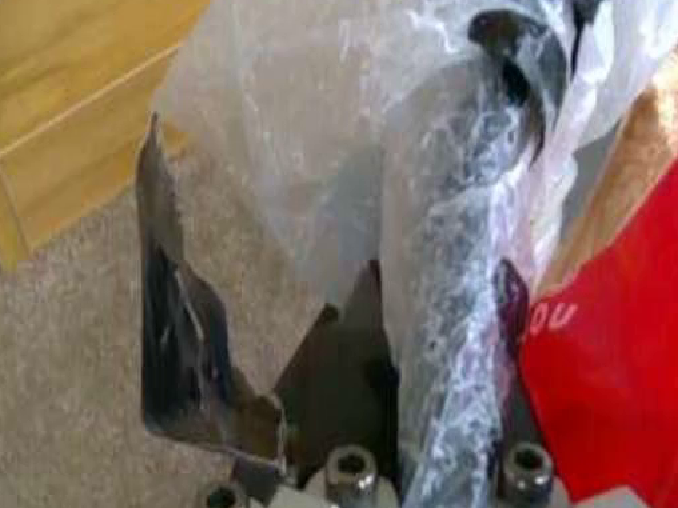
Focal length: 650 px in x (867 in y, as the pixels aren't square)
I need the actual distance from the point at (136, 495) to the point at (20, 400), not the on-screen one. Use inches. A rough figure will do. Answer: 3 in.
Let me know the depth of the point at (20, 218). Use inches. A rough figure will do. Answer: 14 in.
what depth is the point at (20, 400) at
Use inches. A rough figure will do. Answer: 14 in.
